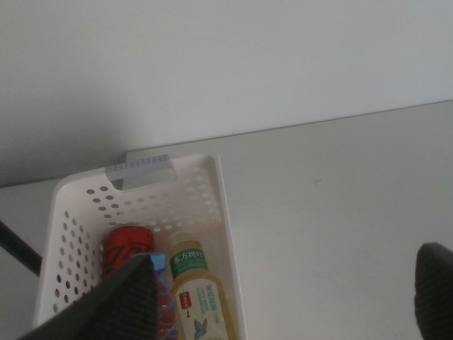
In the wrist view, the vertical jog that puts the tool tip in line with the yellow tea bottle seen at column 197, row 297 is 22.2 cm down.
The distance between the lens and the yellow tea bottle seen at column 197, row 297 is 45.4 cm.
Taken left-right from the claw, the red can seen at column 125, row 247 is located 18.2 cm to the left.
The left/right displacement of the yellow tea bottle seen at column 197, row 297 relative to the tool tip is 8.8 cm to the left.
